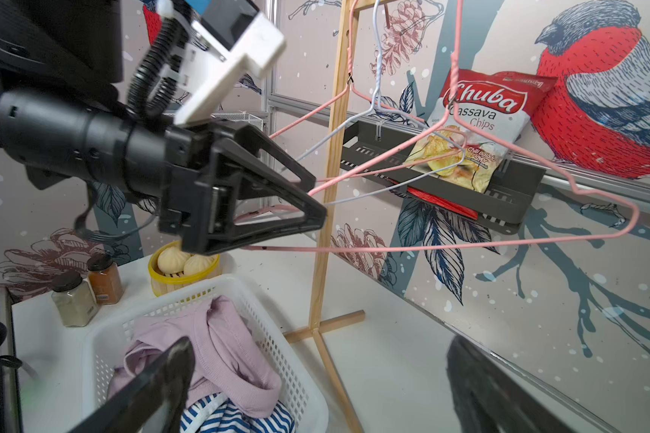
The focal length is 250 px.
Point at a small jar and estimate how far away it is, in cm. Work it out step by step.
Position in the image: (72, 296)
Opposite edges: (63, 273), (84, 325)
Size in pixels = √((84 - 63)² + (325 - 273)²) = 56 px
Real size ≈ 11.3 cm
Depth = focal length · real size / size in pixels = 250 · 11.3 / 56 = 50.4 cm
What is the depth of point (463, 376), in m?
0.082
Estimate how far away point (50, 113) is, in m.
0.156
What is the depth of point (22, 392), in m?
0.428
